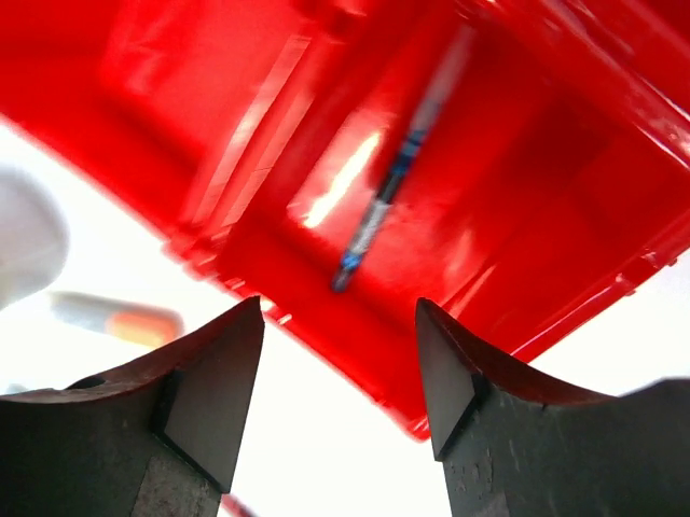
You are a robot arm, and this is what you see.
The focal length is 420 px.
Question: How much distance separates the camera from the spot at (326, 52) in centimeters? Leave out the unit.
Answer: 12.0

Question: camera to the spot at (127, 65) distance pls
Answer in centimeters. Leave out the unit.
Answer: 21.8

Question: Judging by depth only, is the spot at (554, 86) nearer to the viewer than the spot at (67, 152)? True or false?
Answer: true

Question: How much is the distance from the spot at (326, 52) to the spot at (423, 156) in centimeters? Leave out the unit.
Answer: 8.9

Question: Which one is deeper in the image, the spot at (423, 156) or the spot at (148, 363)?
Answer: spot at (423, 156)

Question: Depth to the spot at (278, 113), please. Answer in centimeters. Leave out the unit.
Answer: 13.1

